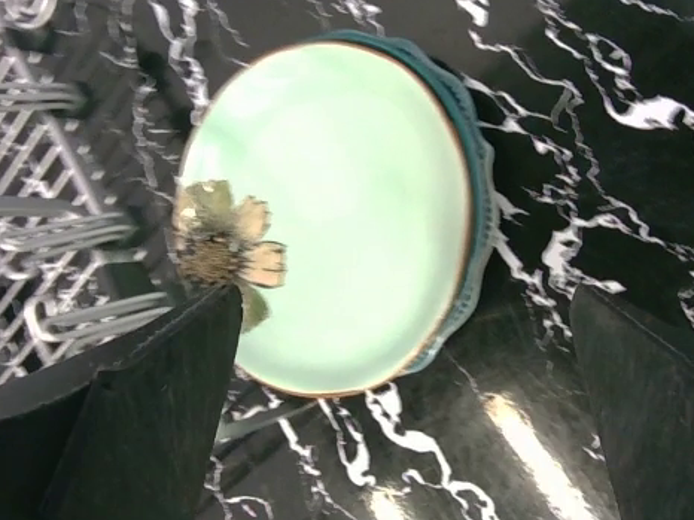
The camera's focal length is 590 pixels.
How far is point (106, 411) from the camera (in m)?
0.084
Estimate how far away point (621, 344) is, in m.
0.116
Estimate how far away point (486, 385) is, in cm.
32.1
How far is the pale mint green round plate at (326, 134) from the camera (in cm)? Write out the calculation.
True size ≈ 19.2 cm
Edge pixels: (283, 49), (388, 378)
Size in pixels = √((388 - 283)² + (378 - 49)²) = 345 px
Distance from the camera = focal length × true size / size in pixels = 590 × 19.2 / 345 = 32.8 cm
